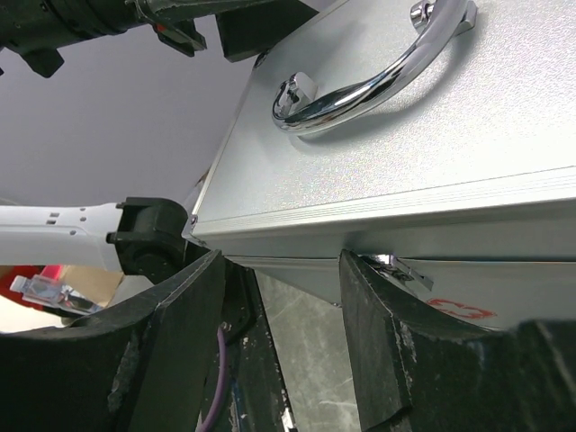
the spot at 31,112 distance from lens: 0.554 meters
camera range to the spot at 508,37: 0.108 meters
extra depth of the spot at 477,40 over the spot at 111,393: 0.057 meters
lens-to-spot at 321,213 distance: 0.136 meters
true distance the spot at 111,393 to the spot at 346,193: 0.095 meters
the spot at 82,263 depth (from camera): 0.383 meters
